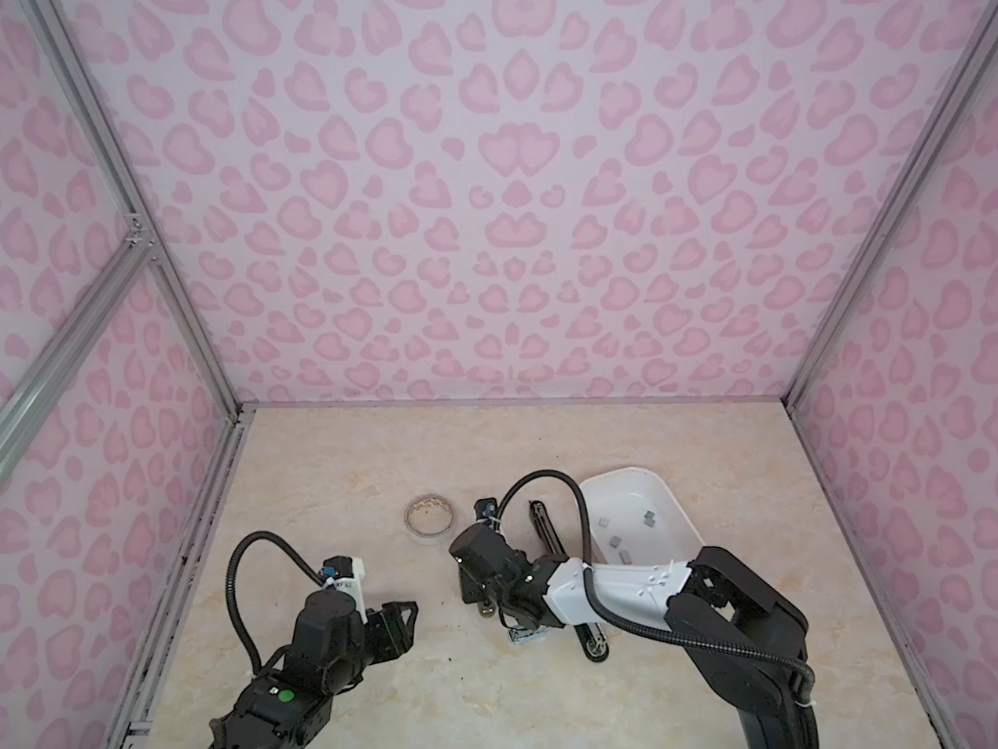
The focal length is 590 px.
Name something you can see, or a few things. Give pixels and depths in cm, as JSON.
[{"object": "clear tape roll", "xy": [428, 515], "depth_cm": 105.6}]
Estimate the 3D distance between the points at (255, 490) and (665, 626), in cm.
83.4
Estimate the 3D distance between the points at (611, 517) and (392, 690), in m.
0.47
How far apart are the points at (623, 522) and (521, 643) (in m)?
0.29
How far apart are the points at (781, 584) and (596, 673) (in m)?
0.35
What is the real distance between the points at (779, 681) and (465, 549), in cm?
36.9
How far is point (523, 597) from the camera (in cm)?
69.6
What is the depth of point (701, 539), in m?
0.95
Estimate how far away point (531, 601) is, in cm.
69.1
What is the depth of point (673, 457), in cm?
114.7
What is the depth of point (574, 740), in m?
0.82
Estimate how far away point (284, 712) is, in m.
0.59
